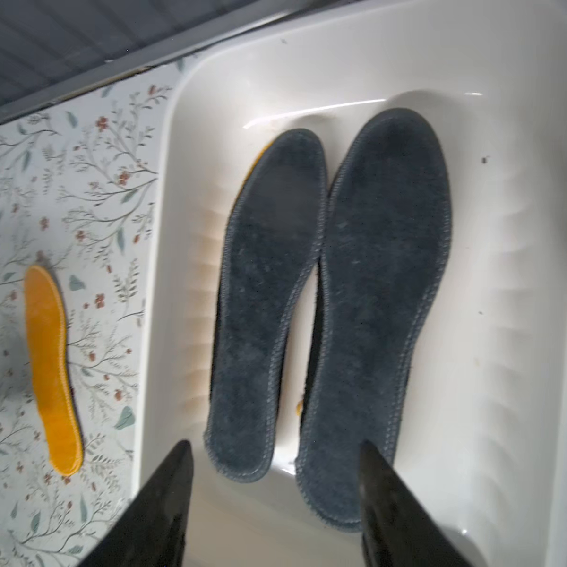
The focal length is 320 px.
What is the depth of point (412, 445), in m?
0.224
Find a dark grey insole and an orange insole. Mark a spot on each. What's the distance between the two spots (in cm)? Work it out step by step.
Dark grey insole: at (384, 256), depth ≈ 20.3 cm
Orange insole: at (44, 312), depth ≈ 39.2 cm
Offset across the image ≈ 35.9 cm
Depth offset = 39.2 − 20.3 = 18.9 cm
Distance = √(offset across the image² + depth offset²) = √(35.9² + 18.9²) = 40.6 cm
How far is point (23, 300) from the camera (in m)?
0.423
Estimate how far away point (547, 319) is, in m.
0.153
